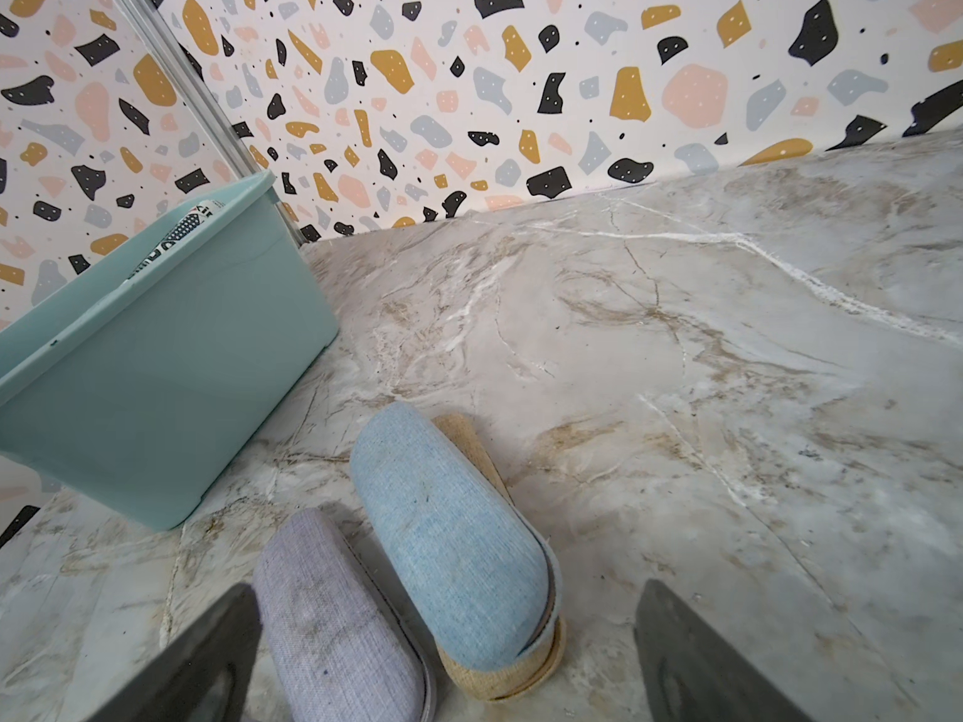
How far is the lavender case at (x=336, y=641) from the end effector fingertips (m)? 0.152
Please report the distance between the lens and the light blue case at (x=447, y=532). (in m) 0.195
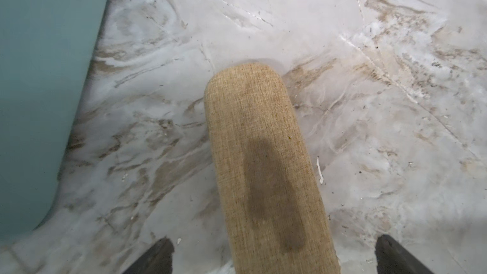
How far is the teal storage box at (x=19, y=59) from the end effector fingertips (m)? 0.165
